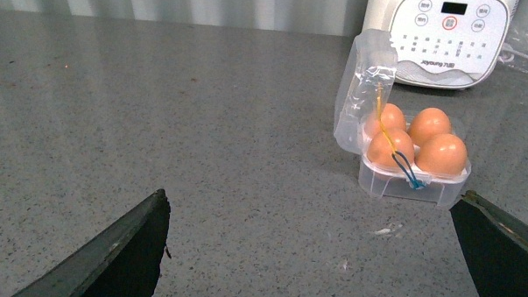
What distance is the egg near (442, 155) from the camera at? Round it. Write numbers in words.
thirty-one centimetres
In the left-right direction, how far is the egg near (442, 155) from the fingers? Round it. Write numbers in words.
right: fourteen centimetres
